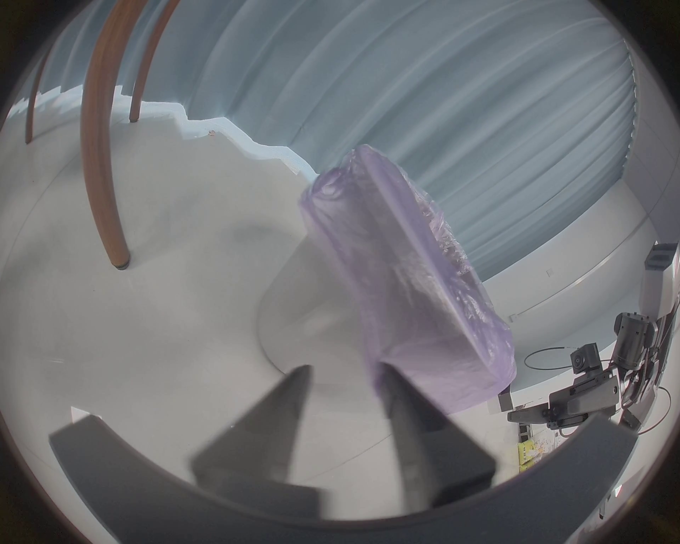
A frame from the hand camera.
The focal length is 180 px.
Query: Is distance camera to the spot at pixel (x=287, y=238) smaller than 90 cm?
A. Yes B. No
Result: A. Yes
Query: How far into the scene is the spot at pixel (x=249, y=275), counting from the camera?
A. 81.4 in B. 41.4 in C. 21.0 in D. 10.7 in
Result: D. 10.7 in
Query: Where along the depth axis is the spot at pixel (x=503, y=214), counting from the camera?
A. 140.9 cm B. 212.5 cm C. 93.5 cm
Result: C. 93.5 cm
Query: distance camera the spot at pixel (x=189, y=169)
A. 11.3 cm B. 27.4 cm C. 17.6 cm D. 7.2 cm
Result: B. 27.4 cm
